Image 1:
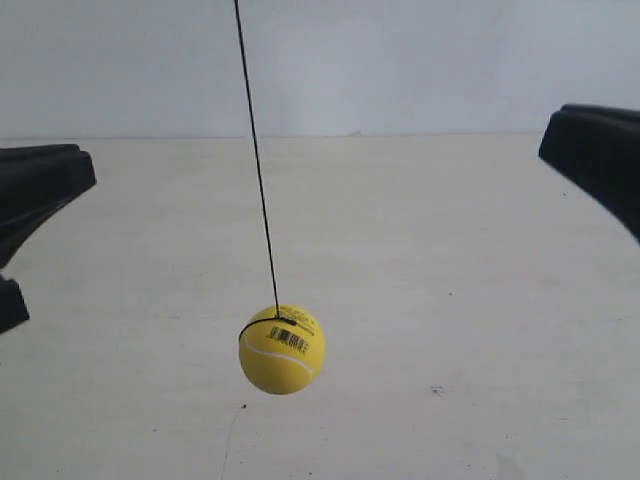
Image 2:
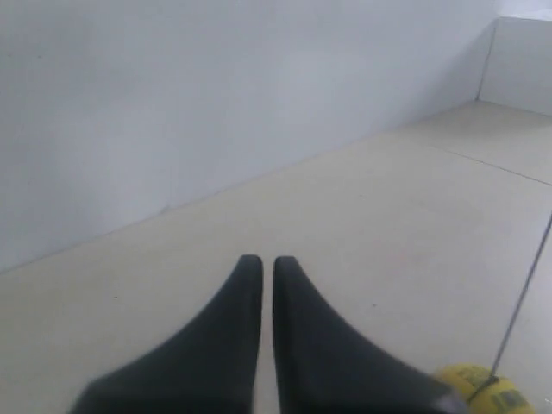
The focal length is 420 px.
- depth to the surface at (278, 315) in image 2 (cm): 9.6
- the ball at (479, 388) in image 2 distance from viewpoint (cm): 32.7
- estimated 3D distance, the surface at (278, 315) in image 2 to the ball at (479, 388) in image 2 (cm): 30.4
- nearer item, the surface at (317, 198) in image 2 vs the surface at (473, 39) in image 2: surface at (317, 198) in image 2
